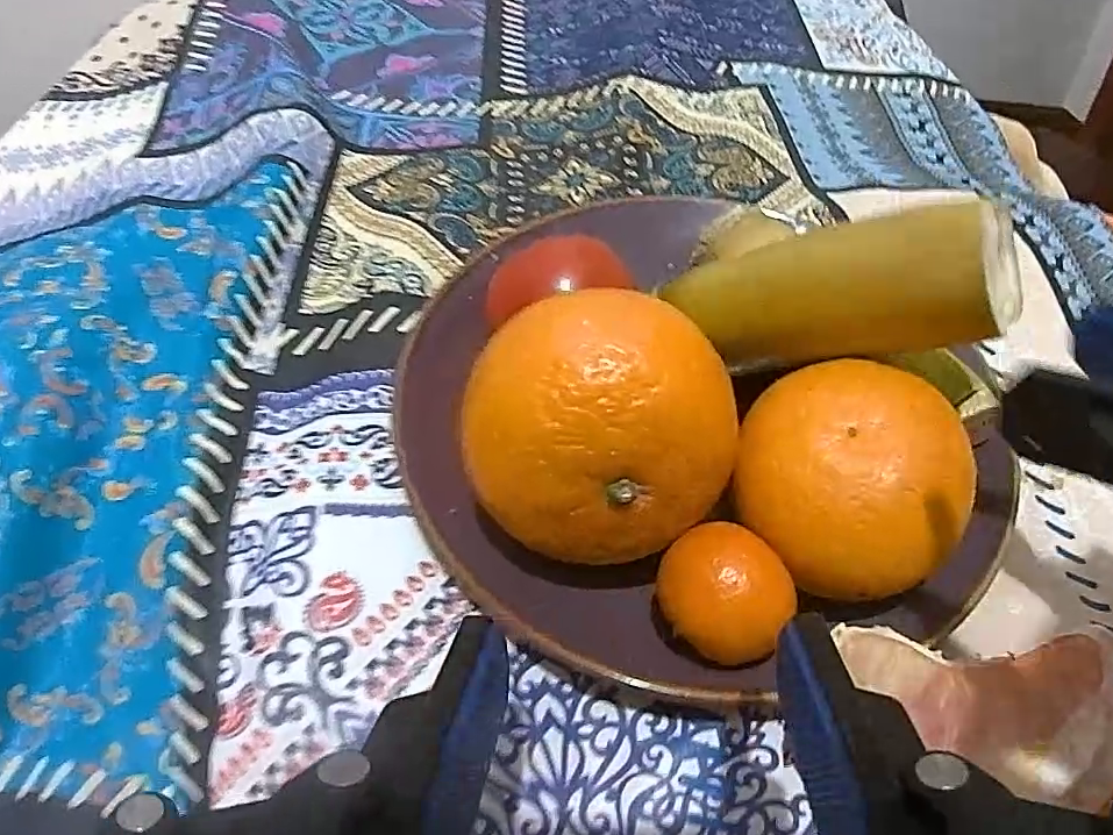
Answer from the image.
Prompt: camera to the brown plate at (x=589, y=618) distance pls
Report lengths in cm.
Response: Seen from the camera, the brown plate at (x=589, y=618) lies at a depth of 17.1 centimetres.

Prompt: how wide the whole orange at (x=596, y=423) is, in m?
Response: The physical width of the whole orange at (x=596, y=423) comes out to 0.064 metres.

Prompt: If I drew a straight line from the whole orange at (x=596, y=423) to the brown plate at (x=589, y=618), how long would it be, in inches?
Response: The segment joining the whole orange at (x=596, y=423) and the brown plate at (x=589, y=618) has a length of 2.0 inches.

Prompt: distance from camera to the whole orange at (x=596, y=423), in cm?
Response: Relative to the camera, the whole orange at (x=596, y=423) sits at a depth of 15.1 centimetres.

